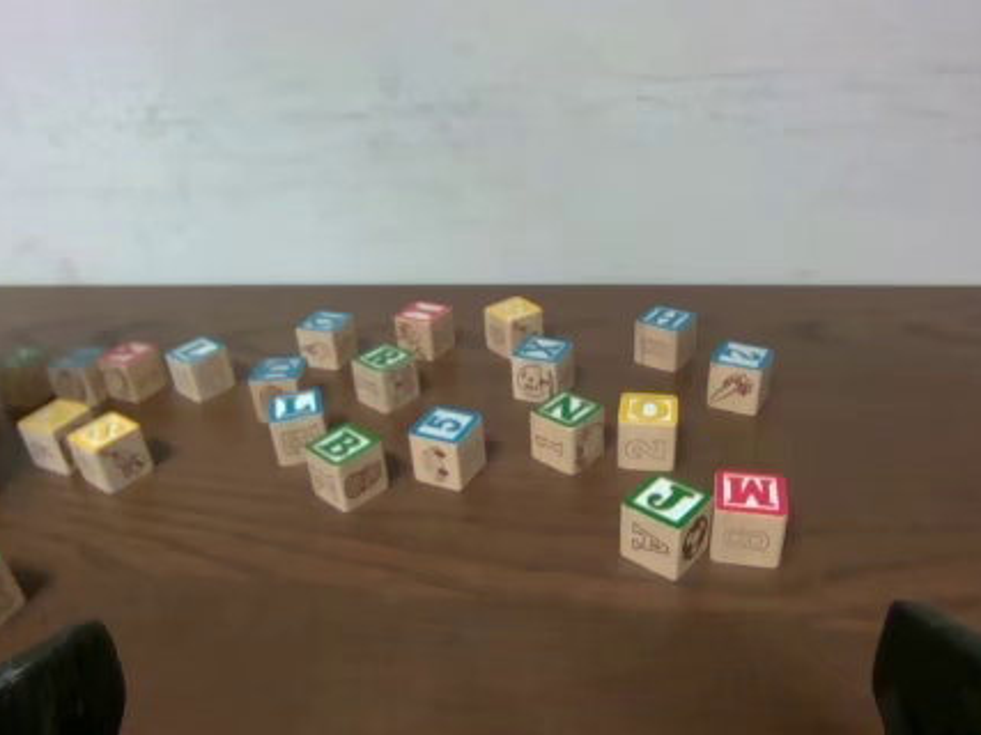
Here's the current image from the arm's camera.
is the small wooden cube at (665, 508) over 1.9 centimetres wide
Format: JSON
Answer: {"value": true}
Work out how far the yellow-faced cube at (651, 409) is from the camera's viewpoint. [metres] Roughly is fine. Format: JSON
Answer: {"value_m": 0.39}
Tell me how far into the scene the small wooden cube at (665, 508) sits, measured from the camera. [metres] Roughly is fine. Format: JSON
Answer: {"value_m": 0.32}
